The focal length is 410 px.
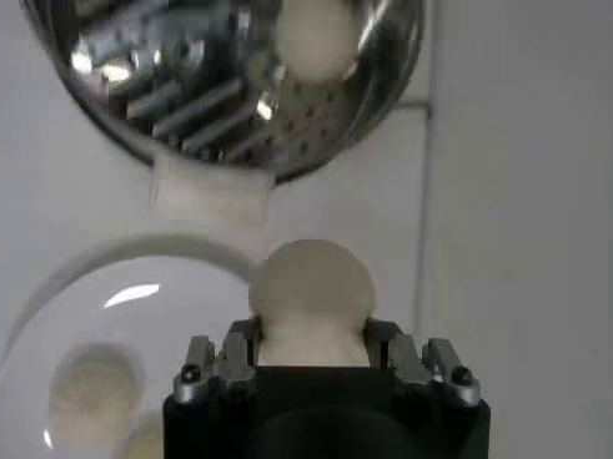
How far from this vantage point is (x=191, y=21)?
13.41 inches

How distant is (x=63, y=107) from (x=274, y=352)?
0.39m

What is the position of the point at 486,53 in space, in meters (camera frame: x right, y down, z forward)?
(0.228, -0.224, 0.525)

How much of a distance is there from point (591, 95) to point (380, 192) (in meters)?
0.26

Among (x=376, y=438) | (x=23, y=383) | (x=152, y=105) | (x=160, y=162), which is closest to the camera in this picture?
(x=376, y=438)

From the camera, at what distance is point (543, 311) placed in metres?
0.46

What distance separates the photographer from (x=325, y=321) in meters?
0.22

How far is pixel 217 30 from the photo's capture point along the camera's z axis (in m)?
0.35

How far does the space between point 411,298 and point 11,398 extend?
46.7 centimetres

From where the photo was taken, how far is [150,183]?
45.8 cm

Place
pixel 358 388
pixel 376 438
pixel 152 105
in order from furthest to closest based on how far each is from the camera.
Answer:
pixel 152 105
pixel 358 388
pixel 376 438

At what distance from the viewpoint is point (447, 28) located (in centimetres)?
58.3

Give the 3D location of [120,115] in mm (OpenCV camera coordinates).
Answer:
(-148, -91, 319)

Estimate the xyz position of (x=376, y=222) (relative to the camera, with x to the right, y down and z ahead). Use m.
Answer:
(0.092, -0.009, 0.545)

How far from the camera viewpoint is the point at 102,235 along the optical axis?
43.9 centimetres

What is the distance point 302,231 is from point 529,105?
0.31 meters

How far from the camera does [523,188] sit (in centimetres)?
48.7

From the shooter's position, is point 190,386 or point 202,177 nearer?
point 190,386

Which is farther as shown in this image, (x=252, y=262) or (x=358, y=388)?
(x=252, y=262)

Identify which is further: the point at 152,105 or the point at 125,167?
the point at 125,167

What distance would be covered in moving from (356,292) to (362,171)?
338 millimetres

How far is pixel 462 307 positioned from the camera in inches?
19.63

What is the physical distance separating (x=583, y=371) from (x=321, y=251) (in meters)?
0.39
